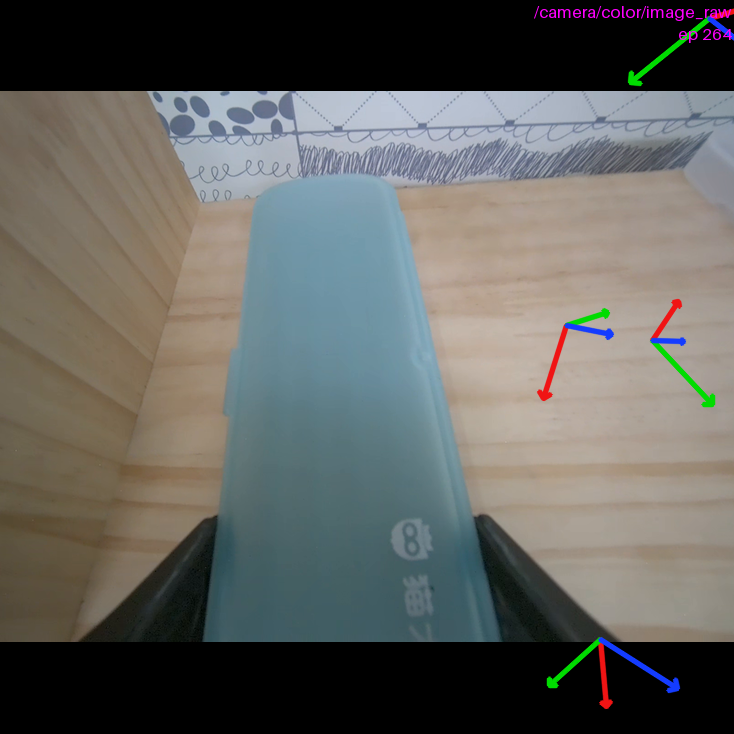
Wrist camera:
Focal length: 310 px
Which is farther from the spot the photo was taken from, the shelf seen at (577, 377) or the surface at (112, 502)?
The shelf seen at (577, 377).
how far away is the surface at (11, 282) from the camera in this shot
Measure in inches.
~2.9 inches.
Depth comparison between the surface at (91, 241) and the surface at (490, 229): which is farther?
The surface at (490, 229).
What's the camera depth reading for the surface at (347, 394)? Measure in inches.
~4.0 inches.
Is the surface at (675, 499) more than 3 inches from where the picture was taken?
Yes.
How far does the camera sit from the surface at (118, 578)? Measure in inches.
~3.7 inches.
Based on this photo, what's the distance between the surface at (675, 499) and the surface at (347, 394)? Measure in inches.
~4.4 inches.
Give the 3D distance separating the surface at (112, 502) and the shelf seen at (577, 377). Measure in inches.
~7.1 inches.
